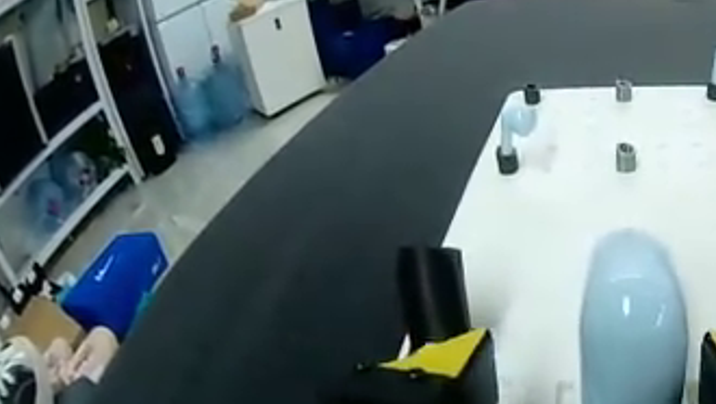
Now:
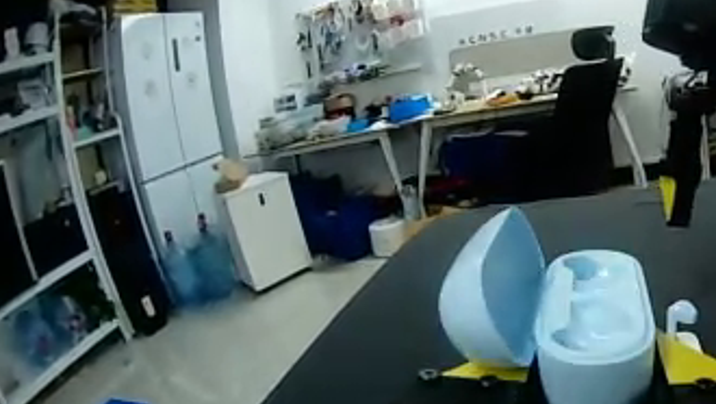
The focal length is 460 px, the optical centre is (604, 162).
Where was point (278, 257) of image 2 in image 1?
[291, 81]
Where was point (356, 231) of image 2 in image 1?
[372, 51]
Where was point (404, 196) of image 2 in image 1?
[424, 16]
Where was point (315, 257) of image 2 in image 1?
[329, 79]
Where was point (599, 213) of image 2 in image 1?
[635, 3]
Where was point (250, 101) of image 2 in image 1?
out of view
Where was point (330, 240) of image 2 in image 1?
[345, 61]
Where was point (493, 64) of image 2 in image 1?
out of view
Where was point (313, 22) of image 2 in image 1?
out of view
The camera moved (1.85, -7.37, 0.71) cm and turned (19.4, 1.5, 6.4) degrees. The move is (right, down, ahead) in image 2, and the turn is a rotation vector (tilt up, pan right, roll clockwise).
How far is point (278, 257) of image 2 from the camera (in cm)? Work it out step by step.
Same point in image 1: (291, 81)
Lens distortion: too large to triangulate
Depth ≈ 212.8 cm
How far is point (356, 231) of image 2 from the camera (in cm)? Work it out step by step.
Same point in image 1: (372, 51)
Lens distortion: too large to triangulate
Depth ≈ 240.9 cm
